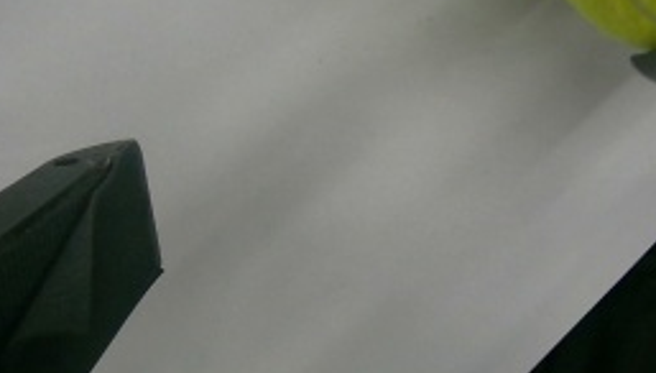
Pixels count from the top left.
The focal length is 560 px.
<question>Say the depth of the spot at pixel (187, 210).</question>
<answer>16.4 cm</answer>
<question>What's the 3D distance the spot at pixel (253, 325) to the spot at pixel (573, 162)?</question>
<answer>12.0 cm</answer>
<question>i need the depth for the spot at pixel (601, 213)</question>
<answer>19.0 cm</answer>
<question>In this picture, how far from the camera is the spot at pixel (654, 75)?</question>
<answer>10.7 cm</answer>
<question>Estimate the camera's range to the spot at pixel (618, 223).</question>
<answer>19.3 cm</answer>
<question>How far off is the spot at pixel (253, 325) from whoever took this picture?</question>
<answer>17.4 cm</answer>
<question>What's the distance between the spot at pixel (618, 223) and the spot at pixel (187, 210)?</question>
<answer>15.0 cm</answer>
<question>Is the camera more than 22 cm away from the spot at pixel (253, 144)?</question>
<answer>No</answer>
